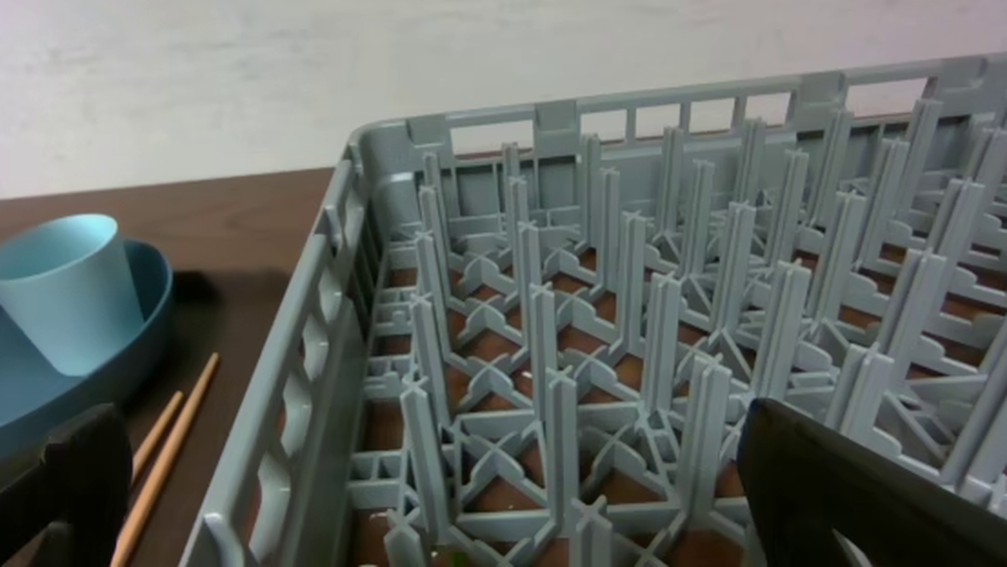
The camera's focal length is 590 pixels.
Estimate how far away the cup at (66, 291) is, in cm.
32.9
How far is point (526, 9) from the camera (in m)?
0.55
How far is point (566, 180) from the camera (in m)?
0.45
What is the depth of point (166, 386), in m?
0.36
